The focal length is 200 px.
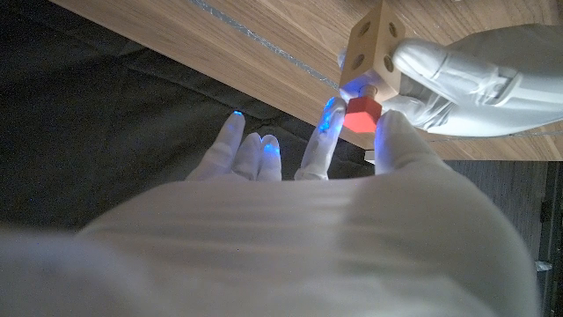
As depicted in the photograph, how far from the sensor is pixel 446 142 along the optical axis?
2.027ft

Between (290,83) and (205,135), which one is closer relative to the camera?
(290,83)

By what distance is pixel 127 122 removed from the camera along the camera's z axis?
0.48m

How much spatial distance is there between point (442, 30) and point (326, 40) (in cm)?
16.0

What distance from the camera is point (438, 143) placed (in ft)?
2.12

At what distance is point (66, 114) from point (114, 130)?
8.7cm

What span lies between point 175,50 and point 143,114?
16.8 centimetres

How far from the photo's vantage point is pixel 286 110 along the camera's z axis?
26.44 inches

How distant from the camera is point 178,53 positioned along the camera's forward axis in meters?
0.48

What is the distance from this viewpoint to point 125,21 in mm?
408

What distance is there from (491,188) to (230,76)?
6.367 feet

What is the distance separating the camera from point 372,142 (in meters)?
0.79

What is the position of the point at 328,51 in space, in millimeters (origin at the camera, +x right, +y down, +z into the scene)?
(79, -190, 355)

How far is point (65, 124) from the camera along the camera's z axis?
43.4cm

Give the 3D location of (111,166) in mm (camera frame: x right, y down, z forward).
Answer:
(-420, 4, 472)
